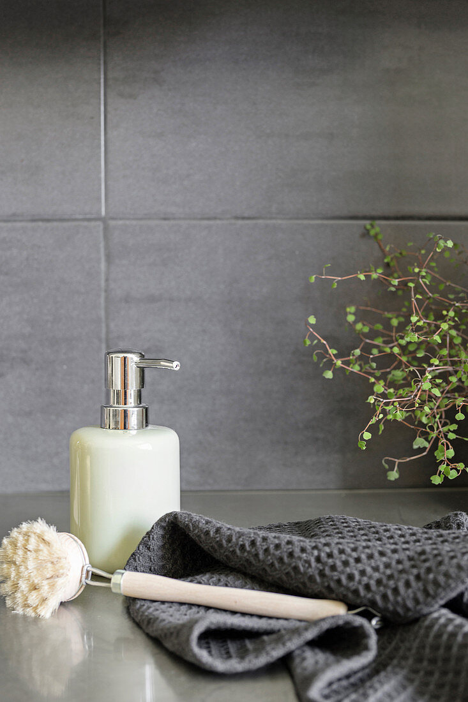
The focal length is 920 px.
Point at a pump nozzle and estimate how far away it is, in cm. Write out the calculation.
Pixel: (128, 388)
Edges: (117, 428), (138, 351)
Size in pixels = sqrt((138 - 117)^2 + (428 - 351)^2) = 80 px
Real size: about 5.9 cm
Distance from the camera = focal length * real size / size in pixels = 920 * 5.9 / 80 = 67.8 cm
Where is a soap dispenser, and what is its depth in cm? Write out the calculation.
Pixel: (122, 468)
Edges: (110, 570), (137, 351)
Size in pixels = sqrt((137 - 110)^2 + (570 - 351)^2) = 221 px
Real size: about 15.5 cm
Distance from the camera = focal length * real size / size in pixels = 920 * 15.5 / 221 = 64.5 cm
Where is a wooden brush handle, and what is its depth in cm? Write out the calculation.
Pixel: (226, 598)
Edges: (114, 585), (344, 612)
Size in pixels = sqrt((344 - 114)^2 + (612 - 585)^2) = 232 px
Real size: about 14.1 cm
Distance from the camera = focal length * real size / size in pixels = 920 * 14.1 / 232 = 55.9 cm
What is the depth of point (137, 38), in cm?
84.1
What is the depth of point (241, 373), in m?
0.862
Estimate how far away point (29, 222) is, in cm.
84.6
